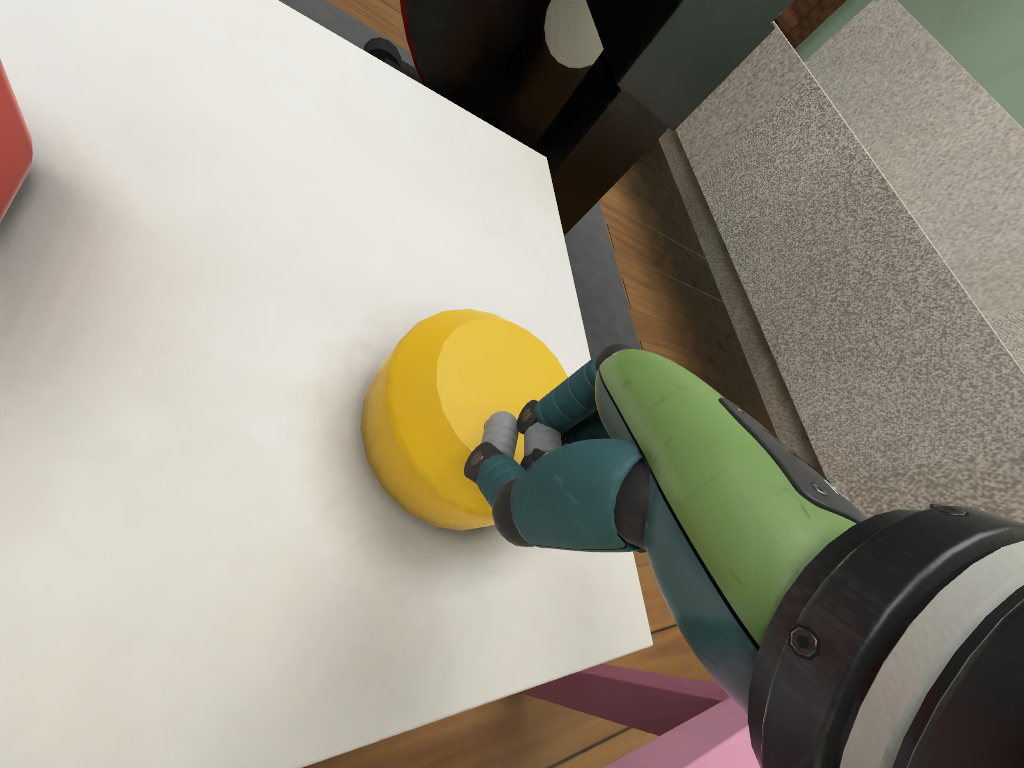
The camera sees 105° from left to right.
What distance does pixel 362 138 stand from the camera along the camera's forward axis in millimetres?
349

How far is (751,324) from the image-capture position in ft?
3.83

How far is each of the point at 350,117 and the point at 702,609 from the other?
433 millimetres

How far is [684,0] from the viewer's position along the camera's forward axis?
0.43 metres

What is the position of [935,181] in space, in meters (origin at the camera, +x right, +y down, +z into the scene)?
(1.591, -0.761, 1.486)

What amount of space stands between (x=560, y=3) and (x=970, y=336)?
99.0 cm

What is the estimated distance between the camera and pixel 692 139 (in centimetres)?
138.5

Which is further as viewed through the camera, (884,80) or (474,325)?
(884,80)

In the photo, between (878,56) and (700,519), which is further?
(878,56)

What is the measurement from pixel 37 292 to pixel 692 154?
1.65 meters

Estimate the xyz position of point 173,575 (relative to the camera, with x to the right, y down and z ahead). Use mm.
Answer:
(-149, 84, 174)

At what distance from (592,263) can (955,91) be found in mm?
1565

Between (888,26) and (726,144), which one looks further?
(888,26)

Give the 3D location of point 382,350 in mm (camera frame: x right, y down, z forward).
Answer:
(-90, -23, 276)

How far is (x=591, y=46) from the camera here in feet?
2.35

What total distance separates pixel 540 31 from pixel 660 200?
1.46 m

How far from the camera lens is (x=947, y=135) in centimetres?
147.7

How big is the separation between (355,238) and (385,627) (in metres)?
0.26

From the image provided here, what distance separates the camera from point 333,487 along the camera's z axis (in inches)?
8.82

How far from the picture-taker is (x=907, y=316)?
859 millimetres

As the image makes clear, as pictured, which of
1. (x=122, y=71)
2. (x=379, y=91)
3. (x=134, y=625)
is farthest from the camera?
(x=379, y=91)

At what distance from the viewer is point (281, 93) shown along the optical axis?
318 mm

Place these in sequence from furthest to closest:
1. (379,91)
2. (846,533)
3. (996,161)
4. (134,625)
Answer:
(996,161), (379,91), (134,625), (846,533)
